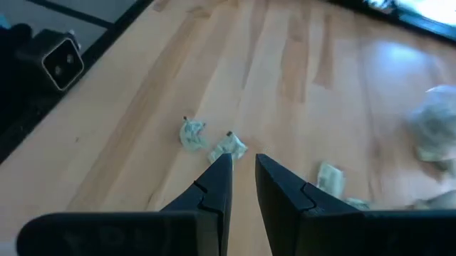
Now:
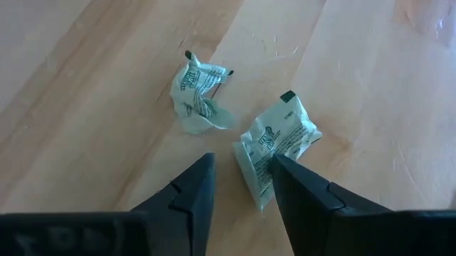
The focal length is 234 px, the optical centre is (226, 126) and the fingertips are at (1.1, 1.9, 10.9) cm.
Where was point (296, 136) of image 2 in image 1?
[236, 149]
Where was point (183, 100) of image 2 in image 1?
[186, 137]
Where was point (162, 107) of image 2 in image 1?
[175, 141]
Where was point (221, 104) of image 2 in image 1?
[202, 138]
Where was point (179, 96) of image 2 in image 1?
[184, 135]
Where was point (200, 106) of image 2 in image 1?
[194, 138]
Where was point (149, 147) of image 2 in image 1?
[172, 159]
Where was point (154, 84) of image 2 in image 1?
[170, 132]
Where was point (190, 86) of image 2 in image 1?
[189, 130]
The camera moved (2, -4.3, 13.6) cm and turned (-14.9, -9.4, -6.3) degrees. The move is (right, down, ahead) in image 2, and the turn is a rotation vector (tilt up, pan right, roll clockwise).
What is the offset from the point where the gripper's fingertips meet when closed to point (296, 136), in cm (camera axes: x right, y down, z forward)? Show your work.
Same point in image 1: (236, 149)
Lens distortion: small
Corrected for the turn = (236, 149) rotated by (14.9, 9.4, 6.3) degrees = (276, 91)
Shift in y = 91 - 136 = -45 px
Pixels from centre = 91 - 126 = -35 px
Depth = (focal length · move down - pixels from centre · move ahead) / shift = (234 · (-4.3) - (-35) · 13.6) / (-45) = (-1006.2 - (-476)) / (-45) = -530.2 / (-45) = 11.8 cm
Right of the camera = (x - centre x) · depth / focal length = (296 - 226) · 11.8 / 234 = 3.5 cm
Down from the camera = (y - centre y) · depth / focal length = (136 - 126) · 11.8 / 234 = 0.5 cm
Offset = (right, down, depth) - fingertips = (3.5, 0.5, 11.8) - (1.1, 1.9, 10.9) = (2.4, -1.4, 0.9) cm
Would the fingertips close on that exact spot? maybe
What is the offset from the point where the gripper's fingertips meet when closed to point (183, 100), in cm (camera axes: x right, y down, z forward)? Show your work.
Same point in image 1: (186, 137)
Lens distortion: small
Corrected for the turn = (186, 137) rotated by (14.9, 9.4, 6.3) degrees = (227, 73)
Shift in x = 227 - 183 = 44 px
Pixels from centre = 227 - 226 = 1 px
Depth = (focal length · move right - pixels from centre · move ahead) / shift = (234 · 2 - 1 · 13.6) / 44 = (468 - 13.6) / 44 = 454.4 / 44 = 10.3 cm
Right of the camera = (x - centre x) · depth / focal length = (183 - 226) · 10.3 / 234 = -1.9 cm
Down from the camera = (y - centre y) · depth / focal length = (100 - 126) · 10.3 / 234 = -1.1 cm
Offset = (right, down, depth) - fingertips = (-1.9, -1.1, 10.3) - (1.1, 1.9, 10.9) = (-3.0, -3.0, -0.6) cm
Would the fingertips close on that exact spot? no
